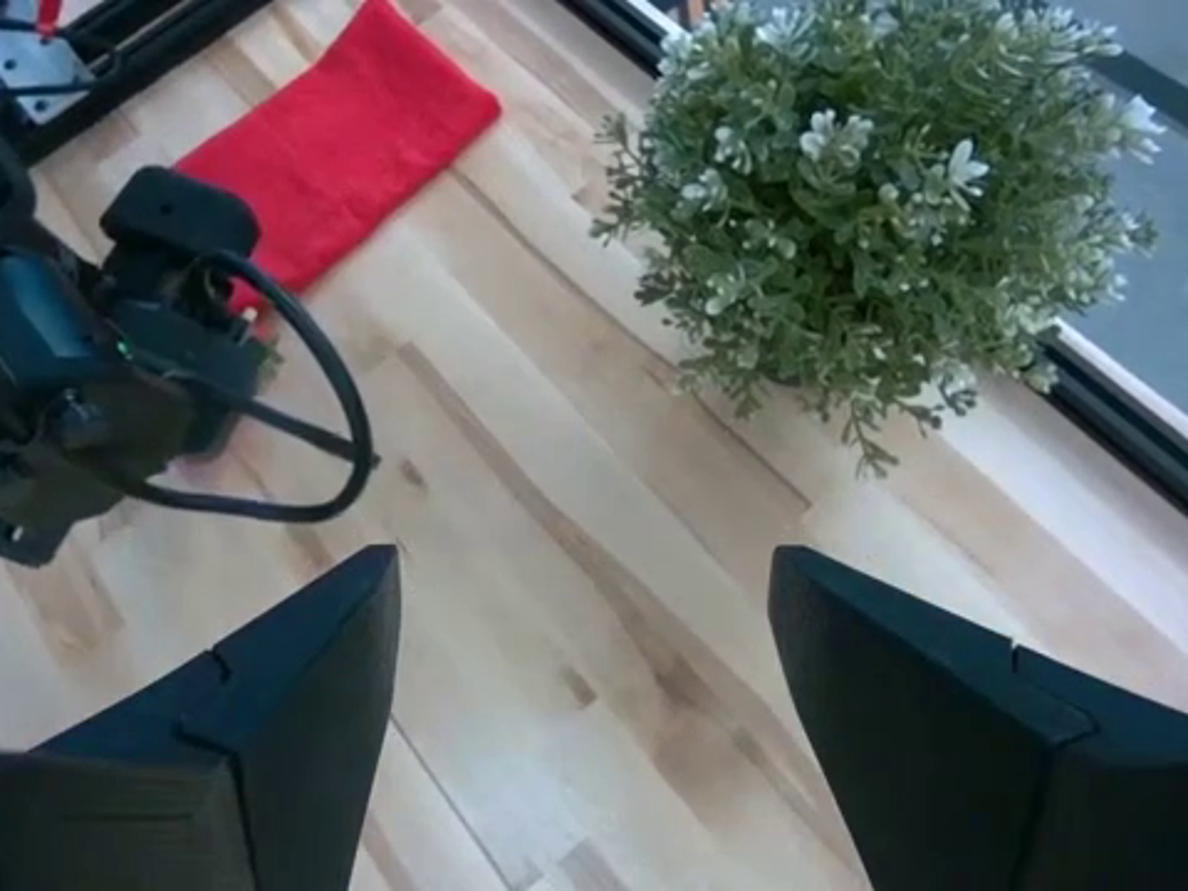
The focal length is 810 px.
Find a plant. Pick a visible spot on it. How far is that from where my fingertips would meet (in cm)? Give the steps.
Where the fingertips would meet: at (606, 584), depth ≈ 10.9 cm
Plant: at (862, 174), depth ≈ 26.0 cm
Ahead = object depth − fingertip depth = 26.0 − 10.9 = 15.1 cm
Right of the fingertips ≈ 9.8 cm
Down from the fingertips ≈ -10.7 cm
Distance = √(ahead² + right² + down²) = √(15.1² + 9.8² + (-10.7)²) = 20.9 cm
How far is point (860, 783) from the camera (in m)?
0.086
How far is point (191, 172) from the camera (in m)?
0.528
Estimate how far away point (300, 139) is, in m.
0.530
